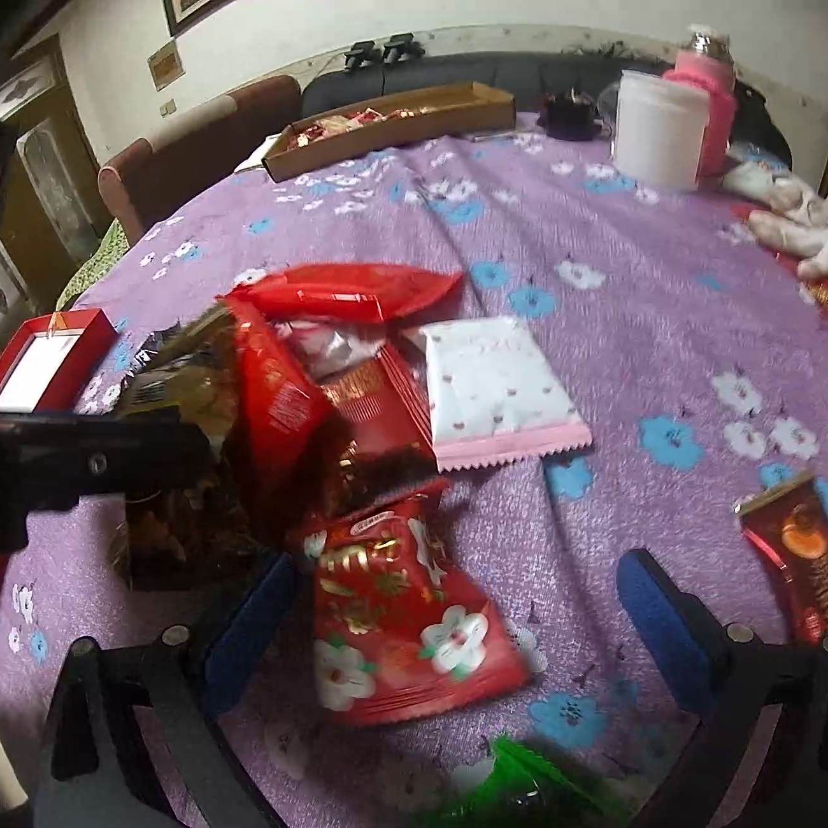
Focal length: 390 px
### Which is nearer to us in this shot, the white jar @ (658, 137) or the red flowered packet @ (407, 611)? Answer in JSON.
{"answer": "red flowered packet"}

### Estimate how far from the lens the white-pink packet @ (491, 388) is. (in centimetres) Answer in JSON.
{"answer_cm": 13.4}

### I need the actual distance from the red flowered packet @ (407, 611) to the white jar @ (658, 137), not the on-screen one. (in centimetres) Answer in JSON.
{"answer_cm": 36.6}

### Width of the white-pink packet @ (491, 388) please. (in centimetres) Answer in JSON.
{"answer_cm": 4.6}

